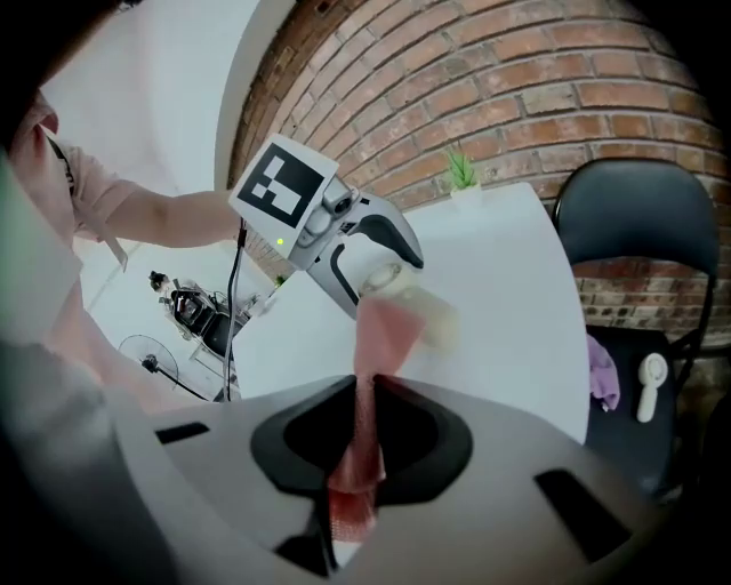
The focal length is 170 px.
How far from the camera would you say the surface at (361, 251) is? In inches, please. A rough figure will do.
approximately 17 inches
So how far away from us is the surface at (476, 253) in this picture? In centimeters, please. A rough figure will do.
approximately 20 centimeters
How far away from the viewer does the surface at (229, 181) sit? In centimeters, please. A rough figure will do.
approximately 87 centimeters
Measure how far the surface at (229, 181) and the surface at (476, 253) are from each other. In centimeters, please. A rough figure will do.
approximately 142 centimeters
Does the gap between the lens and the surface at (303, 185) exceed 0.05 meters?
yes
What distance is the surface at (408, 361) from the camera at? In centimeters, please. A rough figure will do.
approximately 15 centimeters
